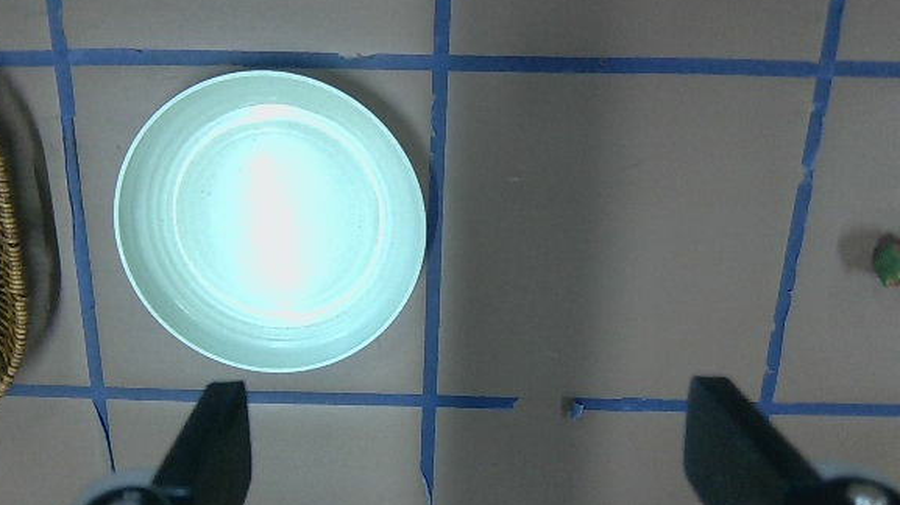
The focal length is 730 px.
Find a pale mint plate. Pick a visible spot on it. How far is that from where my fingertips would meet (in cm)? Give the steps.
Where the fingertips would meet: pixel (465, 400), depth ≈ 15.9 cm
Pale mint plate: pixel (270, 209), depth ≈ 47.4 cm
Ahead = object depth − fingertip depth = 47.4 − 15.9 = 31.5 cm
Right of the fingertips ≈ -10.4 cm
Down from the fingertips ≈ -4.7 cm
Straight-line distance = √(ahead² + right² + down²) = √(31.5² + (-10.4)² + (-4.7)²) = 33.5 cm
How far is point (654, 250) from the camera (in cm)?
48.5
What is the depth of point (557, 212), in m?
0.479
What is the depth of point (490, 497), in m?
0.543
